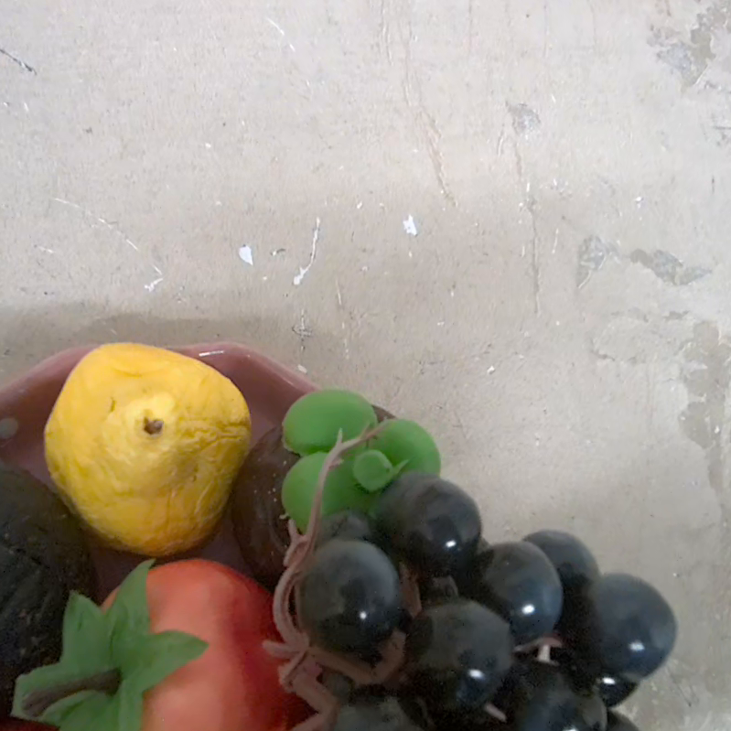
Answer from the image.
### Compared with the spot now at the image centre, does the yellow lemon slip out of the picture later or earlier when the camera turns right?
earlier

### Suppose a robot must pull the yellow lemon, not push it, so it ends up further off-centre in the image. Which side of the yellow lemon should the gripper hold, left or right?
left

